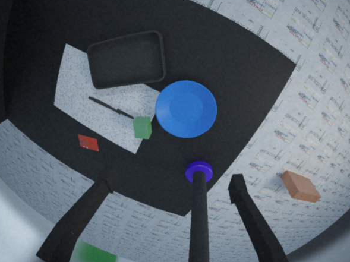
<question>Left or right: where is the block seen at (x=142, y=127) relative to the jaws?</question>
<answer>Left, I think.</answer>
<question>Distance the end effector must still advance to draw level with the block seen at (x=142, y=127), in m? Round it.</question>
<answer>The block seen at (x=142, y=127): 0.27 m.</answer>
